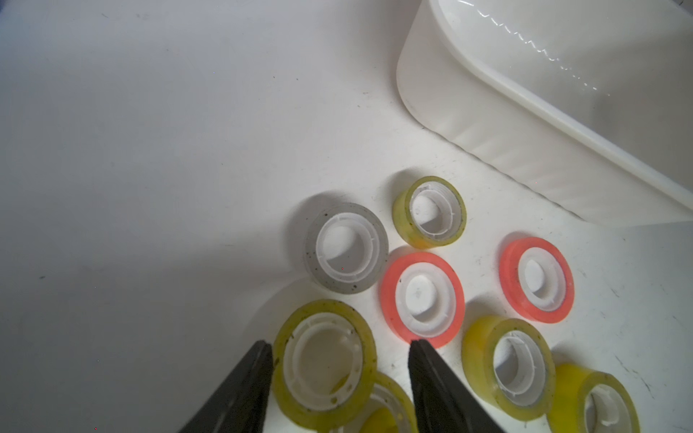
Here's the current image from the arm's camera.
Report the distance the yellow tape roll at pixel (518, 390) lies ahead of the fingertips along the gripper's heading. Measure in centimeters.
About 2.0 centimeters

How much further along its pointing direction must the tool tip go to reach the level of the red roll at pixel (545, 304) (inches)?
About 2.3 inches

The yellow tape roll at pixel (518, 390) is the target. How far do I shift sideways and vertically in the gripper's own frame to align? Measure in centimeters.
Right 10.3 centimeters; down 6.4 centimeters

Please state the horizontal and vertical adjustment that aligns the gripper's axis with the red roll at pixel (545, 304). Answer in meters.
Right 0.139 meters; down 0.040 meters

